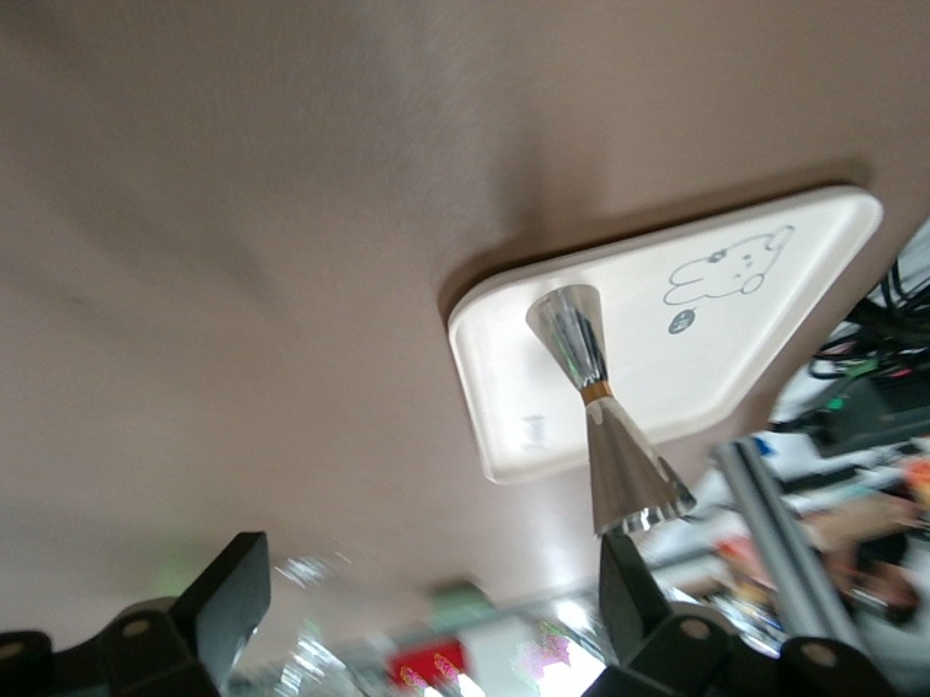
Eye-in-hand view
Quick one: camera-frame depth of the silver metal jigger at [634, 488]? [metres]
0.234 metres.
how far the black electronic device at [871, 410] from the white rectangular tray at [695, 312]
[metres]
0.322 metres.
